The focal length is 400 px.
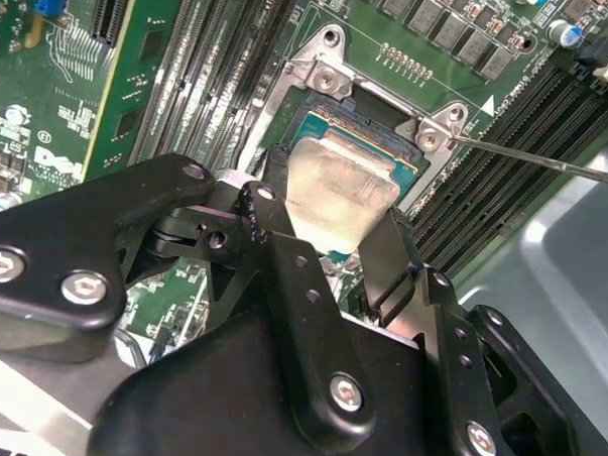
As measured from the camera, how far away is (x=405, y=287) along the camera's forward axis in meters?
0.122

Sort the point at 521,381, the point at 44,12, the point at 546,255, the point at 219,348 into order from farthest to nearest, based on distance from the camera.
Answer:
the point at 546,255, the point at 44,12, the point at 521,381, the point at 219,348

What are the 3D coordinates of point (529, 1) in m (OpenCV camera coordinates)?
(0.071, -0.071, 0.123)

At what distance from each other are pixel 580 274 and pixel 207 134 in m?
0.155

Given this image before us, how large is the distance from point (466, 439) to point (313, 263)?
4.3 centimetres

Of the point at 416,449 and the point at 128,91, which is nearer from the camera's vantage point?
the point at 416,449

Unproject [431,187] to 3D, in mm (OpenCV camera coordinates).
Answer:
(55, -18, 171)

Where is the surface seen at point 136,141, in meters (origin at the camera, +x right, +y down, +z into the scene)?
(-0.066, -0.034, 0.156)

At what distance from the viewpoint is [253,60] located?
141mm

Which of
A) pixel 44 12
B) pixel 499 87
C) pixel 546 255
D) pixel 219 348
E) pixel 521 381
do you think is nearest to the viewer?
pixel 219 348

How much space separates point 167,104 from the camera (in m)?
0.149

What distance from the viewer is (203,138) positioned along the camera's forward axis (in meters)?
0.158

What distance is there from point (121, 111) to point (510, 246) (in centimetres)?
17.3

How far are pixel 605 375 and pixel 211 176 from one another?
141 mm

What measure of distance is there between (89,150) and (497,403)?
5.44 inches

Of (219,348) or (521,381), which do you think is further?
(521,381)

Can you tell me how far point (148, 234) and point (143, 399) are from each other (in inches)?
2.05

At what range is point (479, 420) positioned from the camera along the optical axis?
0.072 metres

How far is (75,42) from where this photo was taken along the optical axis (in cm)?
13.9

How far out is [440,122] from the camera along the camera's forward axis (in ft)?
0.504

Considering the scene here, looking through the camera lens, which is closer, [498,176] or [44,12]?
[44,12]

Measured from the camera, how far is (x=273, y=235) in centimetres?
9.1

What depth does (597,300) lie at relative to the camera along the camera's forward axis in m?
0.144
